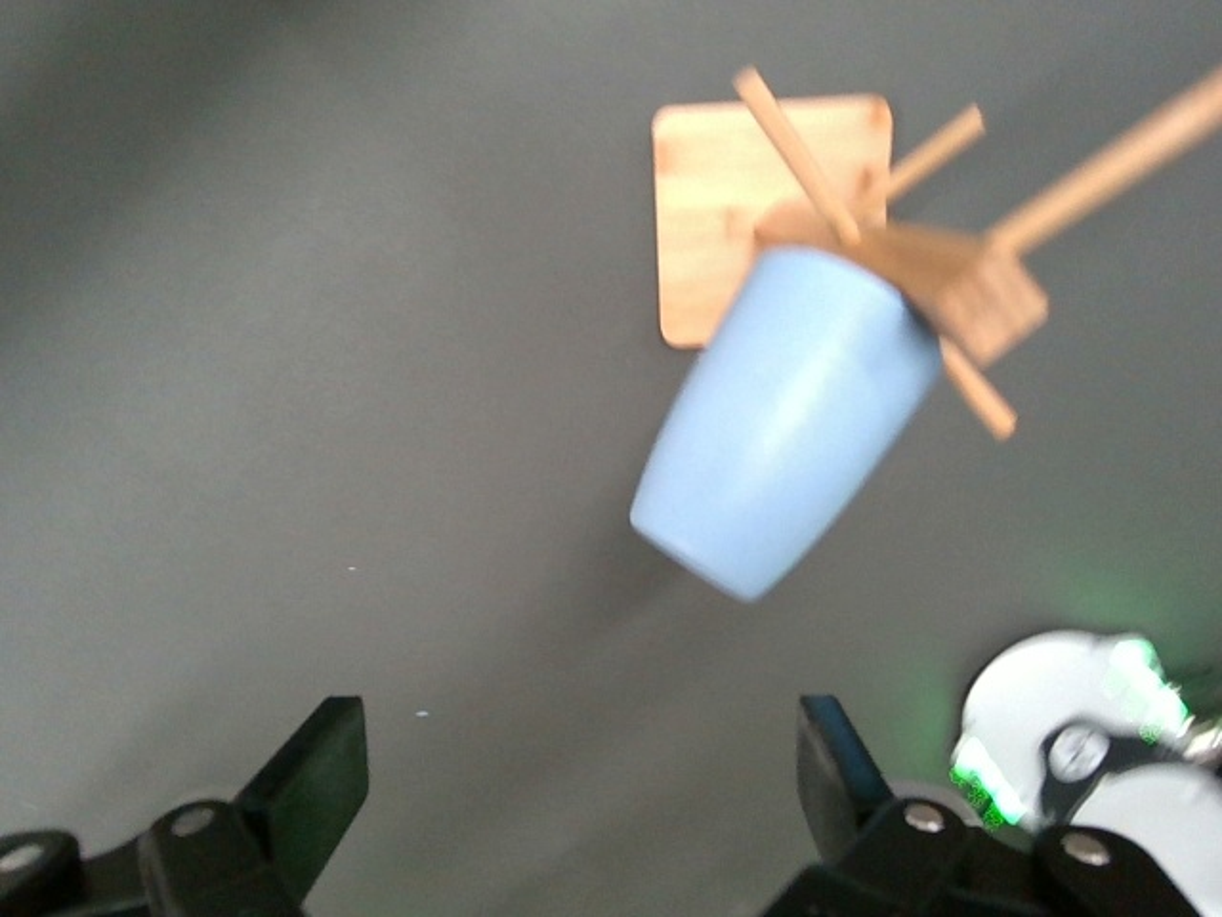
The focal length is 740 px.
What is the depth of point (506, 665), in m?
0.66
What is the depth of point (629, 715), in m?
0.67
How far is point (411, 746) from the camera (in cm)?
68.7
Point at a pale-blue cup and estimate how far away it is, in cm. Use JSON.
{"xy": [812, 373], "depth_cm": 23.1}
